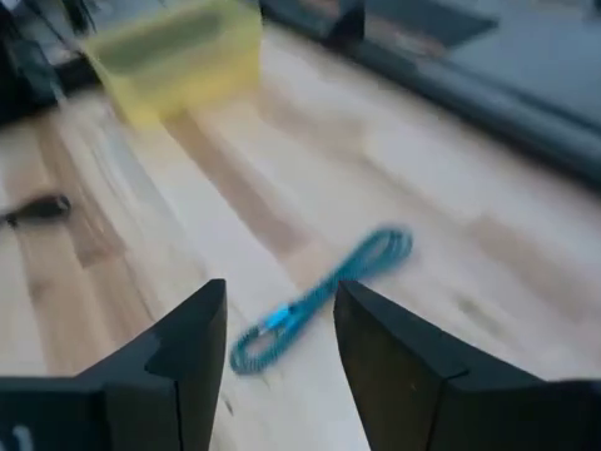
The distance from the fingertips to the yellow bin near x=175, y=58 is thirty-eight centimetres.
